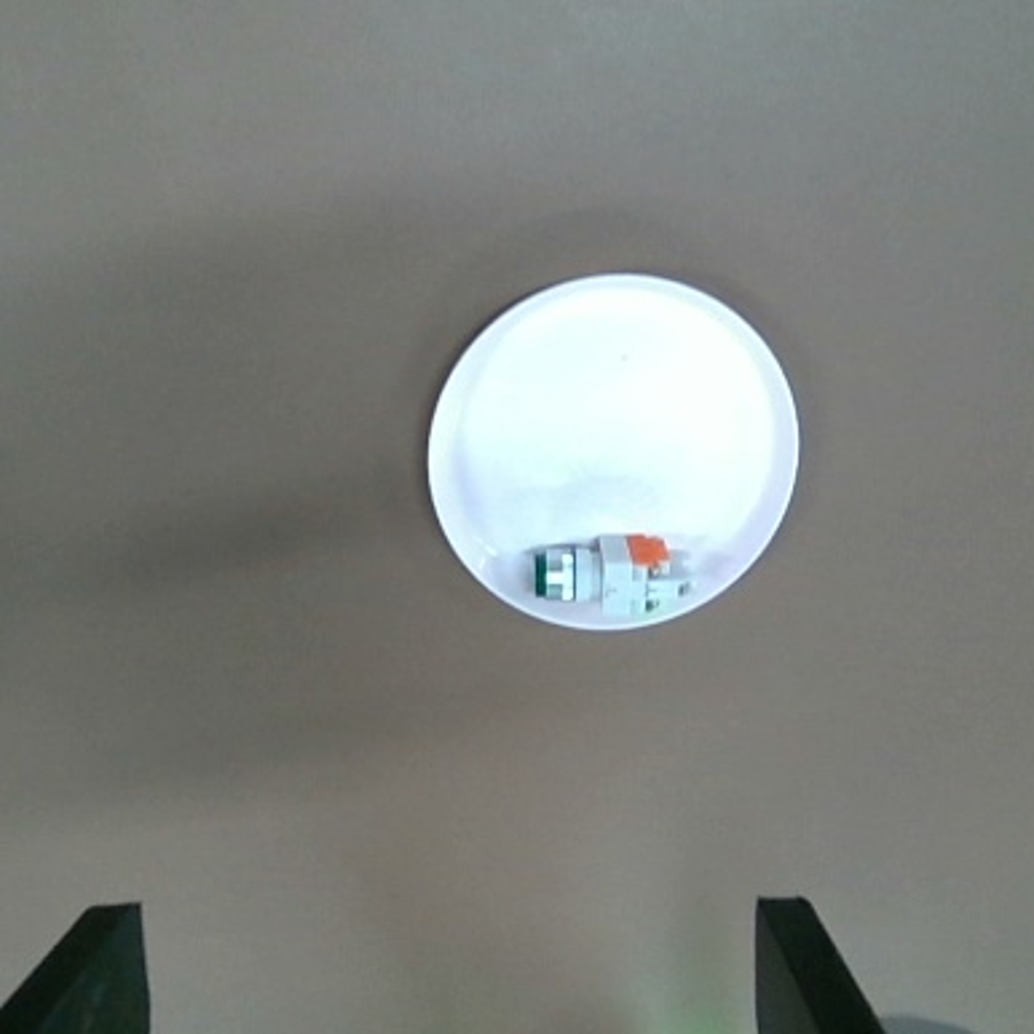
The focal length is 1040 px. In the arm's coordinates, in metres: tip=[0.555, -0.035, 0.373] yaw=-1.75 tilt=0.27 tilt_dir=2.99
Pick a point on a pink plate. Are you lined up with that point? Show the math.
Pink plate: at (617, 419)
Where the gripper would land: (484, 377)
Offset right in the picture ~ 0.067 m
Offset up in the picture ~ -0.023 m
Picture right, in the arm's axes = (cos(yaw), sin(yaw)) = (cos(-1.75), sin(-1.75)) = (-0.178, -0.984)
Picture up, in the arm's axes = (-sin(yaw), cos(yaw)) = (0.984, -0.178)
Move = offset right * picture right + offset up * picture up = 0.067 * (-0.178, -0.984) + (-0.023) * (0.984, -0.178) = (-0.035, -0.062) m
New position = tip + move = (0.555, -0.035) + (-0.035, -0.062) = (0.520, -0.097) m
Length of the move = sqrt((-0.035)**2 + (-0.062)**2) = 0.071 m
Lined up (within 0.02 m)? 0.071 >= 0.02, so no
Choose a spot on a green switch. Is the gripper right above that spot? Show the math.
Green switch: at (606, 577)
Where the gripper would land: (484, 377)
Offset right in the picture ~ 0.060 m
Offset up in the picture ~ -0.097 m
Picture right, in the arm's axes = (cos(yaw), sin(yaw)) = (cos(-1.75), sin(-1.75)) = (-0.178, -0.984)
Picture up, in the arm's axes = (-sin(yaw), cos(yaw)) = (0.984, -0.178)
Move = offset right * picture right + offset up * picture up = 0.060 * (-0.178, -0.984) + (-0.097) * (0.984, -0.178) = (-0.106, -0.042) m
New position = tip + move = (0.555, -0.035) + (-0.106, -0.042) = (0.449, -0.077) m
Length of the move = sqrt((-0.106)**2 + (-0.042)**2) = 0.114 m
Lined up (within 0.02 m)? 0.114 >= 0.02, so no
